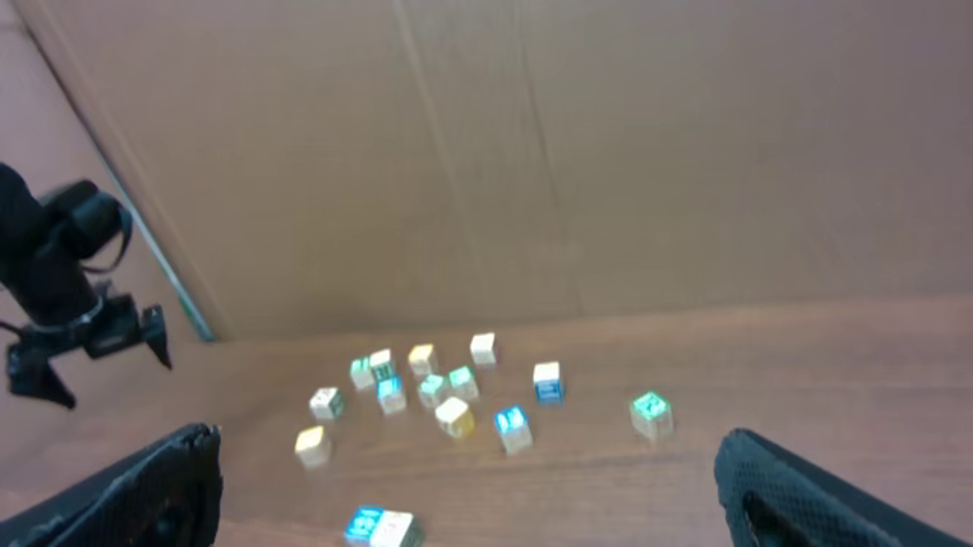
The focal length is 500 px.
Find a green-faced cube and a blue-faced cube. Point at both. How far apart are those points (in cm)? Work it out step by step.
Green-faced cube: at (649, 407), depth: about 48.2 cm
Blue-faced cube: at (511, 424), depth: about 51.8 cm
Gap across the image: about 13.6 cm
Depth gap = 51.8 - 48.2 = 3.6 cm
Straight-line distance = sqrt(gap across the image^2 + depth gap^2) = sqrt(13.6^2 + 3.6^2) = 14.1 cm
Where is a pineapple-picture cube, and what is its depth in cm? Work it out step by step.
Location: (453, 415)
Edge pixels: (442, 404), (470, 432)
Size in the image = sqrt((470 - 442)^2 + (432 - 404)^2) = 40 px
Real size: about 4.5 cm
Distance from the camera = focal length * real size / size in the image = 500 * 4.5 / 40 = 56.2 cm
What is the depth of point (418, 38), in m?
0.616
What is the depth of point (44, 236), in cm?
46.5
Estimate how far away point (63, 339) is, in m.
0.493
